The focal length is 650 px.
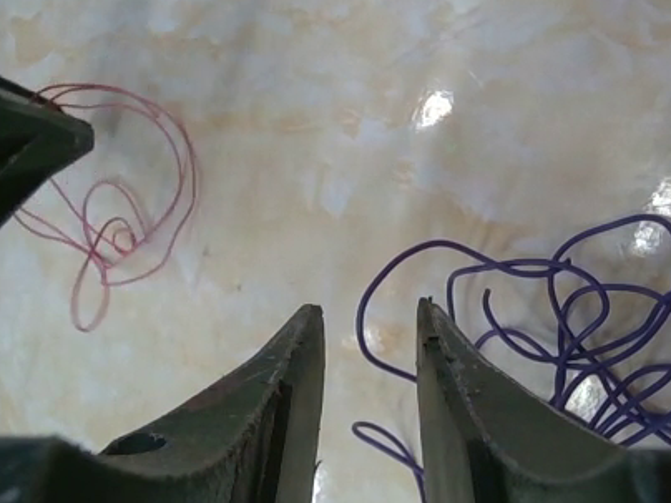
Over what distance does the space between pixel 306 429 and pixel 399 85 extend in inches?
5.56

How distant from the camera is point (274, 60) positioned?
251 millimetres

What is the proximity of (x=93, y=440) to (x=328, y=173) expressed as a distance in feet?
0.651

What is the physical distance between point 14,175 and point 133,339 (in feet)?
0.298

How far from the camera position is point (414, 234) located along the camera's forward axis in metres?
0.219

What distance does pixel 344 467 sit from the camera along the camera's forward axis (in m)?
0.245

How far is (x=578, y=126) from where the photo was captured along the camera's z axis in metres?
0.183

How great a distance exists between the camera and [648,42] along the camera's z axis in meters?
0.170

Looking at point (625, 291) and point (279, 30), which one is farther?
point (279, 30)

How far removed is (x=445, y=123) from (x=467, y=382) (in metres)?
0.129

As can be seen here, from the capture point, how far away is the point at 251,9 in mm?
256

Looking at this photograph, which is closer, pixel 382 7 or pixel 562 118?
pixel 562 118

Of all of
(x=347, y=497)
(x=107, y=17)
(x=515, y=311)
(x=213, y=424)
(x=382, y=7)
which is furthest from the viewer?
(x=107, y=17)

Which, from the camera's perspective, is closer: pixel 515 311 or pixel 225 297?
pixel 515 311

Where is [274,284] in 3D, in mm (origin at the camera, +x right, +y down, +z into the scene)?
(-23, 13, 259)

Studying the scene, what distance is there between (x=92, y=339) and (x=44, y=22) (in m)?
0.165

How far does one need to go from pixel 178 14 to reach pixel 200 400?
9.08 inches

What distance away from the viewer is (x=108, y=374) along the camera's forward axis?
328 millimetres

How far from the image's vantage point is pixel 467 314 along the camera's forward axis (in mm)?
210

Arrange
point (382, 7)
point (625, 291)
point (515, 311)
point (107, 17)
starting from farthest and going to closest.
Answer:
1. point (107, 17)
2. point (382, 7)
3. point (515, 311)
4. point (625, 291)

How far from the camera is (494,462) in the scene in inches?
2.50

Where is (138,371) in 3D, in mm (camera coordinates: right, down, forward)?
(-91, 56, 313)

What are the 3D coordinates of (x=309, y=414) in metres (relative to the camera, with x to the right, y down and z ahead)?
(-0.004, 0.028, 0.112)
